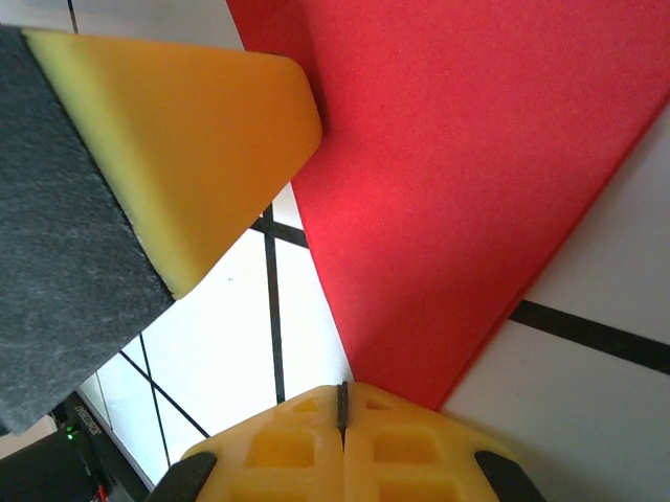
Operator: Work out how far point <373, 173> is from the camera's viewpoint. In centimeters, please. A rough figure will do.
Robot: 7 cm.
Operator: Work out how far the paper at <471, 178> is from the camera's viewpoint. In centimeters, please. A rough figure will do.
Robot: 6 cm.
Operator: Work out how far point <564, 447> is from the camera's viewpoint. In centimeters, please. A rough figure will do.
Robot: 6 cm.
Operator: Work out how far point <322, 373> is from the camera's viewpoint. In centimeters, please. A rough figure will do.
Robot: 10 cm.
